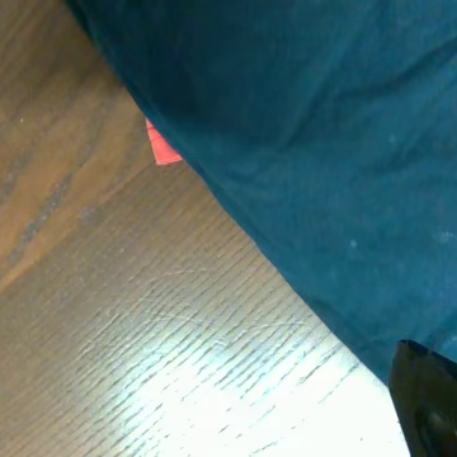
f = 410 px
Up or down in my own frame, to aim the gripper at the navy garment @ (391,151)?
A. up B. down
A

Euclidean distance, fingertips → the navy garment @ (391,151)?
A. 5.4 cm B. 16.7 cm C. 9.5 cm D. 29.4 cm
B

